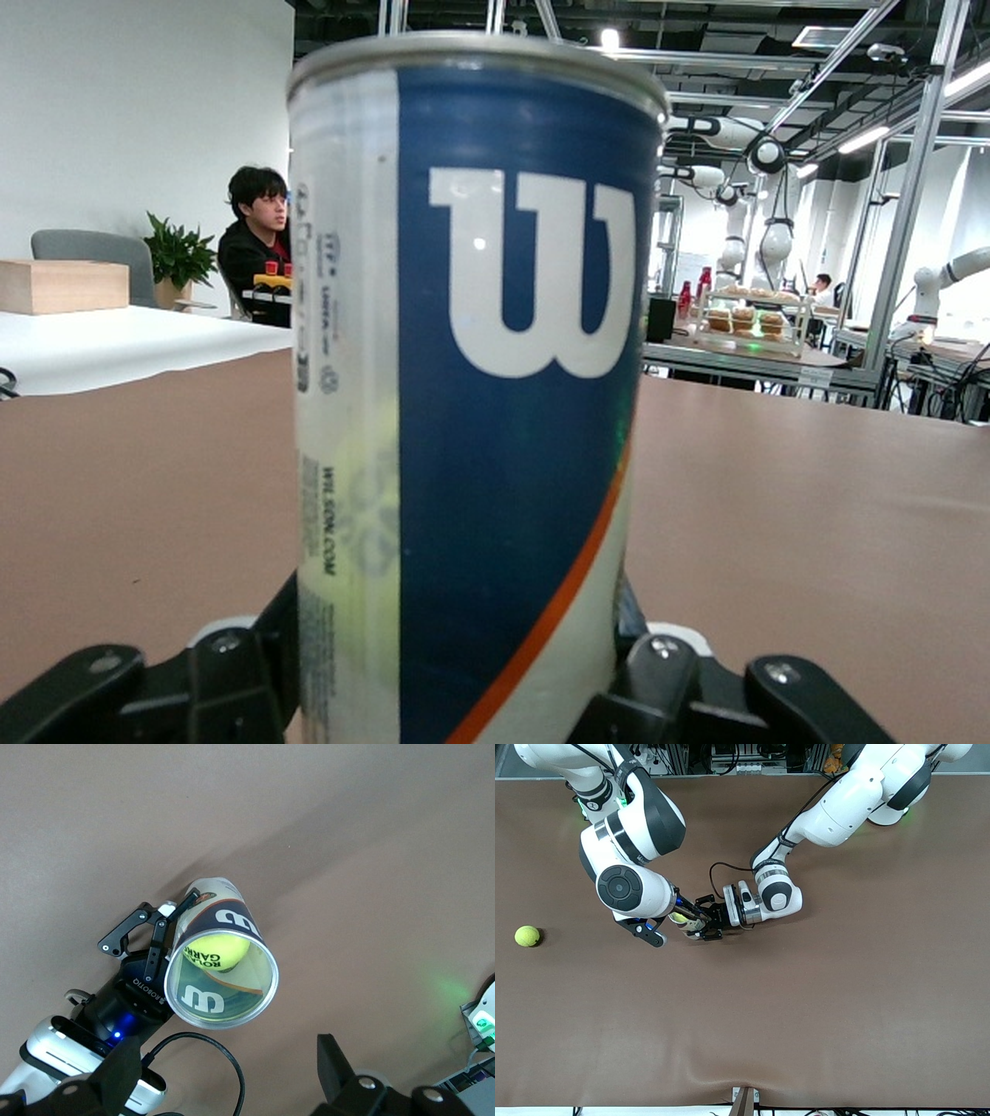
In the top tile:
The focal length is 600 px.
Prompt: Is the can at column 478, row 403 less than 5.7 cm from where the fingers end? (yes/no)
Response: No.

